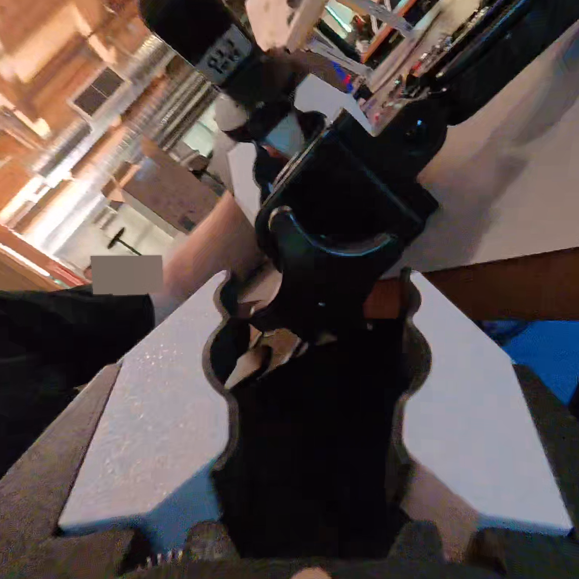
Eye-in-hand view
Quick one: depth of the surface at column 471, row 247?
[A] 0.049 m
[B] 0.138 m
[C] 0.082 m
[B] 0.138 m
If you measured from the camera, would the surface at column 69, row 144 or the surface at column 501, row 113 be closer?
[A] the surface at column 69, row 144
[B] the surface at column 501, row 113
[B] the surface at column 501, row 113
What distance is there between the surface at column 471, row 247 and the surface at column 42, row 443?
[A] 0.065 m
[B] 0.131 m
[B] 0.131 m
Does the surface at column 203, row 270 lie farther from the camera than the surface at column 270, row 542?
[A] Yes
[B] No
[A] Yes
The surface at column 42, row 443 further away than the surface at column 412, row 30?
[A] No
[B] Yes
[A] No
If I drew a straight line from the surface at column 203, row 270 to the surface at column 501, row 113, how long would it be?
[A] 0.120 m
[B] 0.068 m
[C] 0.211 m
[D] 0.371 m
[D] 0.371 m
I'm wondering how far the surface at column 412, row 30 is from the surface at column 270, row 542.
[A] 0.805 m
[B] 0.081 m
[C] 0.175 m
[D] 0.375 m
[A] 0.805 m
